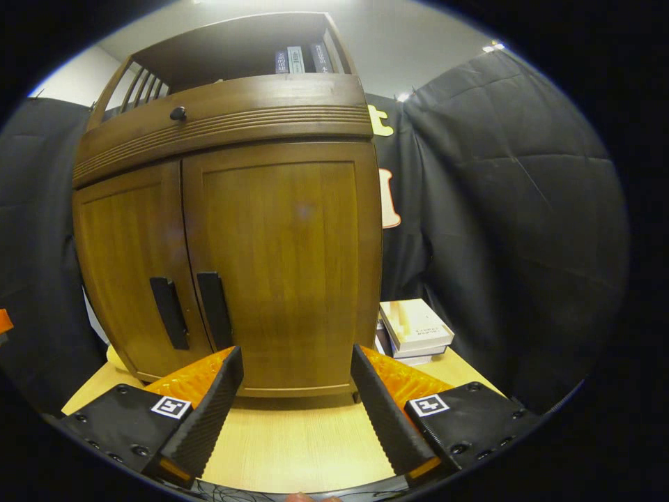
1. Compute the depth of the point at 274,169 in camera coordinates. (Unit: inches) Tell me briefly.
Depth: 10.1 inches.
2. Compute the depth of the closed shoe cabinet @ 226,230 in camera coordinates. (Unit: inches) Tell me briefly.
Depth: 10.4 inches.
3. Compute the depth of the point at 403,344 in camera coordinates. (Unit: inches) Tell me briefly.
Depth: 21.7 inches.
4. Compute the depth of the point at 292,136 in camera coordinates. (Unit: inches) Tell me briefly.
Depth: 9.8 inches.
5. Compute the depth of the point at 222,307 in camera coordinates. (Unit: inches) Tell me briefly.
Depth: 10.8 inches.
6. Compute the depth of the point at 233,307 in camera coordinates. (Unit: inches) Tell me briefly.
Depth: 11.5 inches.
